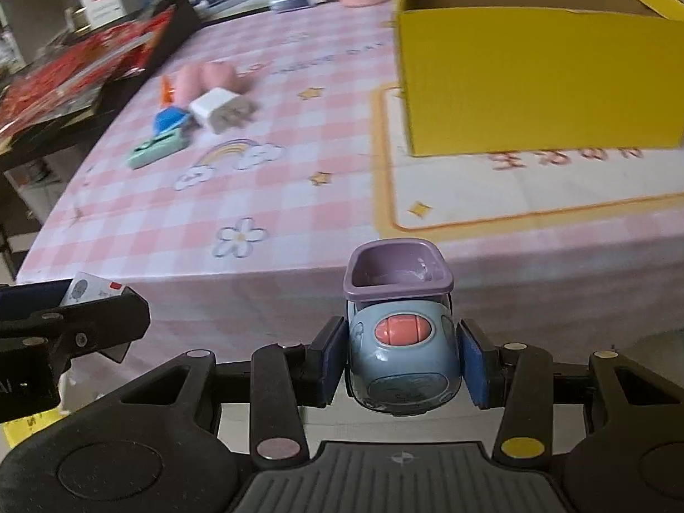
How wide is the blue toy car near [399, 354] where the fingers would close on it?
3.1 centimeters

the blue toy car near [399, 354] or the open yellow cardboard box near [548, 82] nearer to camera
the blue toy car

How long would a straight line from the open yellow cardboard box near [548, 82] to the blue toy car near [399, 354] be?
23.0 centimeters

